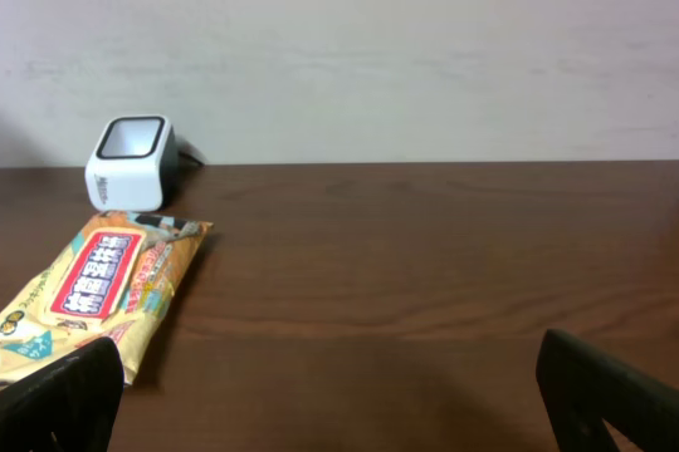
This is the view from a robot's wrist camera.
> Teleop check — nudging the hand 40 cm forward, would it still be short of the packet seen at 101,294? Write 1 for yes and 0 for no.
0
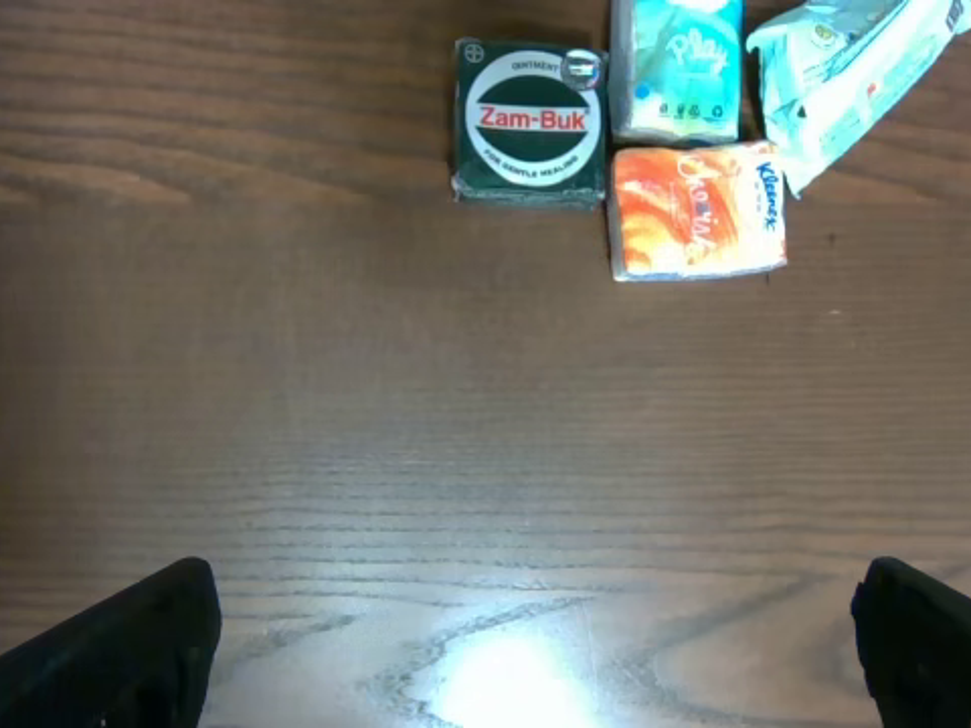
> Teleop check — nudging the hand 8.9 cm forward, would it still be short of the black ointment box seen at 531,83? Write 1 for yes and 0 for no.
1
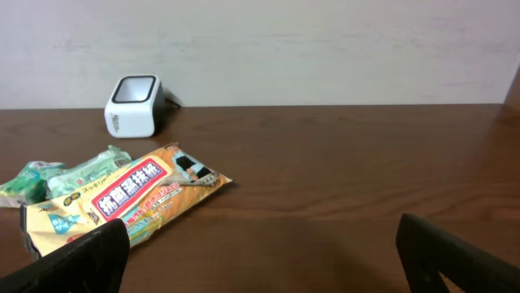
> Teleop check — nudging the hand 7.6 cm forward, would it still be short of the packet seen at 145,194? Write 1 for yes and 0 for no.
1
